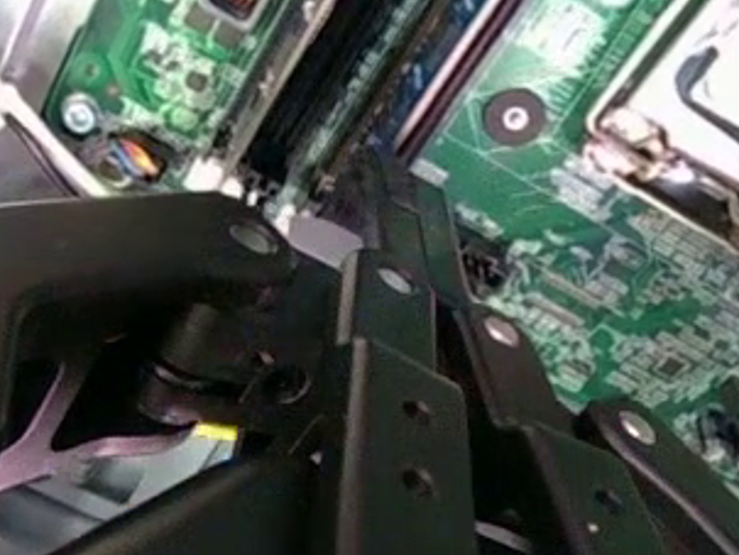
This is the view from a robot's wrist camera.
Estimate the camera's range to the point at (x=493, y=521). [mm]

Depth: 105mm.

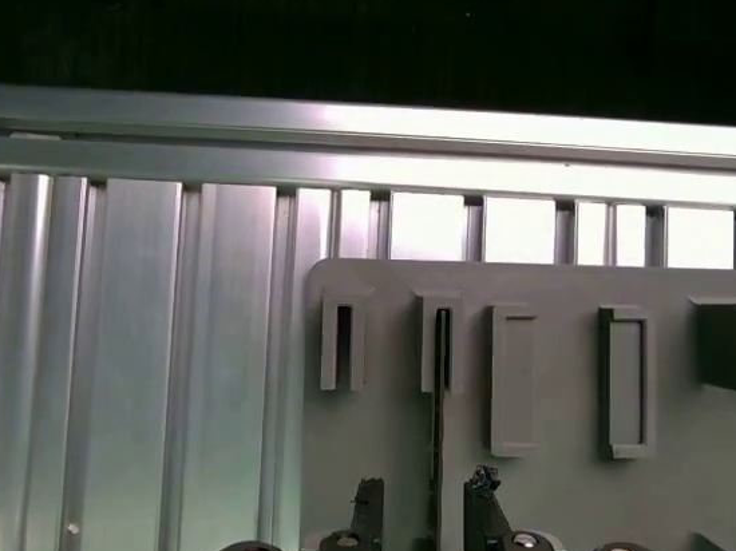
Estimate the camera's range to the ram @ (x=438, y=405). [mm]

Depth: 202mm.

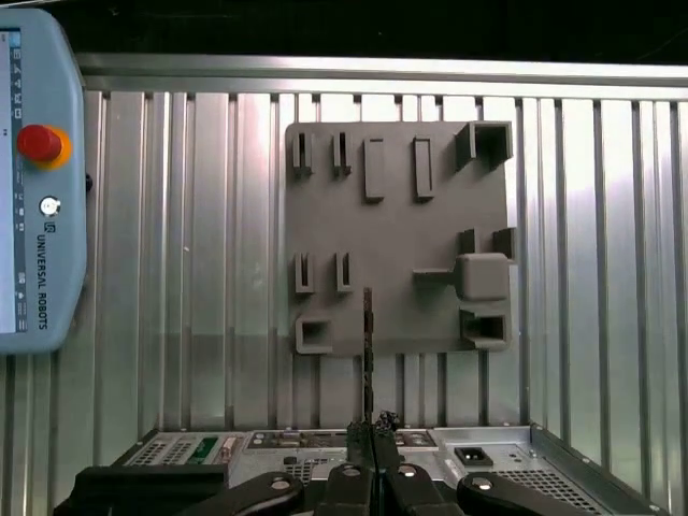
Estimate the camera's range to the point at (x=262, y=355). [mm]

Depth: 394mm.

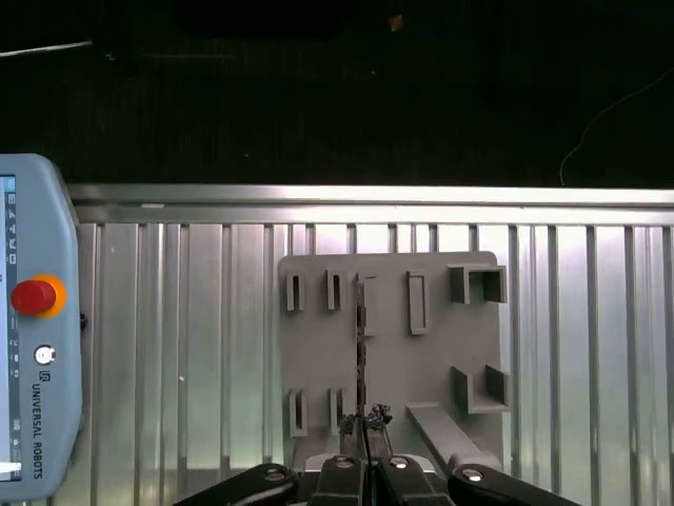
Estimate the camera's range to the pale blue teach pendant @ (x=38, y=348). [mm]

Depth: 349mm.

